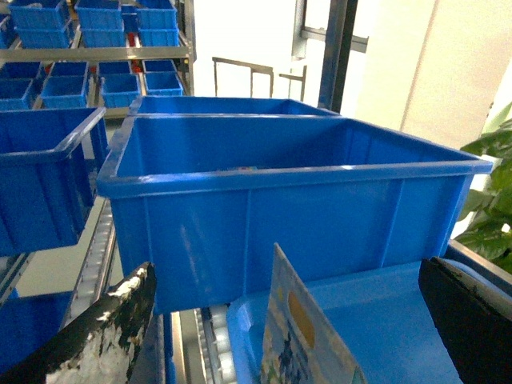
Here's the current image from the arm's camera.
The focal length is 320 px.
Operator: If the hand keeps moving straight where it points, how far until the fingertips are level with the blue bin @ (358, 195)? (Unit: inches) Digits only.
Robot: 9.9
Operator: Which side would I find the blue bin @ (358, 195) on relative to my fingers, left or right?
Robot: right
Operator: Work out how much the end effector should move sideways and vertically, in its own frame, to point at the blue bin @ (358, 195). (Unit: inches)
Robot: right 4.0; down 4.7
